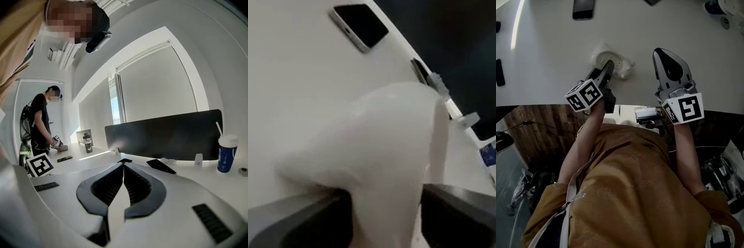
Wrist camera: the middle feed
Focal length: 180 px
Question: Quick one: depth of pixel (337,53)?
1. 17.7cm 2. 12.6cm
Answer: 1

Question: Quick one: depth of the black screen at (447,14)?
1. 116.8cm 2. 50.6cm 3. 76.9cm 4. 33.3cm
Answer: 4

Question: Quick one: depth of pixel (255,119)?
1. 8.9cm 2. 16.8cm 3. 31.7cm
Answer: 1

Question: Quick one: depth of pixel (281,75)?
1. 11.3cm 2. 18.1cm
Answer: 1

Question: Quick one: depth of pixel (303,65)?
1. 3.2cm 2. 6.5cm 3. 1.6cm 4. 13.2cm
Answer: 4

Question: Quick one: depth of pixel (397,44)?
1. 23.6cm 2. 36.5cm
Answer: 2

